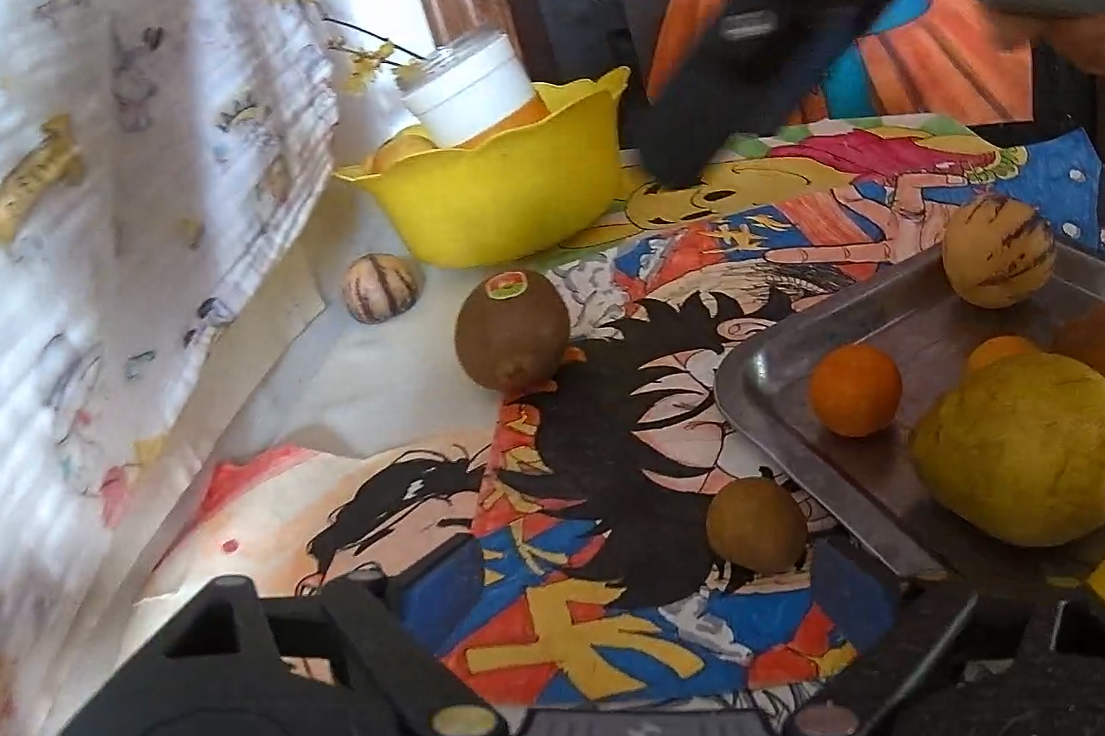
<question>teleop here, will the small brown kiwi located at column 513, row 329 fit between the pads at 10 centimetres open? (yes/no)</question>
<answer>yes</answer>
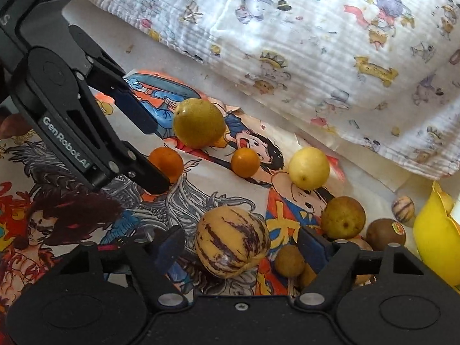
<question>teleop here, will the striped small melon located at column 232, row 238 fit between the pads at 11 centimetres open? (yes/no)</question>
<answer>yes</answer>
